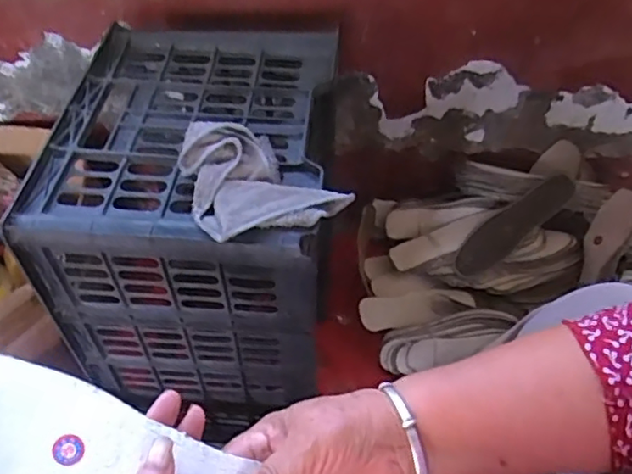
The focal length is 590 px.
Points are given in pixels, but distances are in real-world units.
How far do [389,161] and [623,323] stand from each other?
684 millimetres

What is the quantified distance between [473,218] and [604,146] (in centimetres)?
24.0

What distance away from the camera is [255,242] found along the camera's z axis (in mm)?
488

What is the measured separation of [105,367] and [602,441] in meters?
0.538

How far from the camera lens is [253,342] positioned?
631 mm

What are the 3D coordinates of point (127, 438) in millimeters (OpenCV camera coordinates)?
(-101, 108, 312)

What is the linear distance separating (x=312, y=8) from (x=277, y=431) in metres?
0.627

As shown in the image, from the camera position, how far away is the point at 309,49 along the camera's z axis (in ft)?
2.278

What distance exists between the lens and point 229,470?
33.3 centimetres

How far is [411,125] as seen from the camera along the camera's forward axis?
3.168 feet

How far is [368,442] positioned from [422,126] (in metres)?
0.708

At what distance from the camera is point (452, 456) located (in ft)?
1.160

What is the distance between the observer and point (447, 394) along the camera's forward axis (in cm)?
35.6

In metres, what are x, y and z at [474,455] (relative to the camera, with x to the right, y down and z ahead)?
(0.093, 0.129, 0.354)

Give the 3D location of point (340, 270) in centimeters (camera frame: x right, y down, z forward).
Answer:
(4.1, 5.8, 100.9)

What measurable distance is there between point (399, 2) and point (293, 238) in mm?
452

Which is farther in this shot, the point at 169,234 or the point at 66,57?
the point at 66,57

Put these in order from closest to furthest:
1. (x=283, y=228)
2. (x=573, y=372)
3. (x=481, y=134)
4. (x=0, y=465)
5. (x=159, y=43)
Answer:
(x=0, y=465) → (x=573, y=372) → (x=283, y=228) → (x=159, y=43) → (x=481, y=134)

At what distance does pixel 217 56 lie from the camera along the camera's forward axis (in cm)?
69.2

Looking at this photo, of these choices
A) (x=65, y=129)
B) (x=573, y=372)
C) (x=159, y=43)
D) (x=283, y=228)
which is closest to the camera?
(x=573, y=372)

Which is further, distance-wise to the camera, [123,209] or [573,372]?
[123,209]

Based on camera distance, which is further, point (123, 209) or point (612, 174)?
point (612, 174)

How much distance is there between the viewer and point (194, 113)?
62.2 centimetres
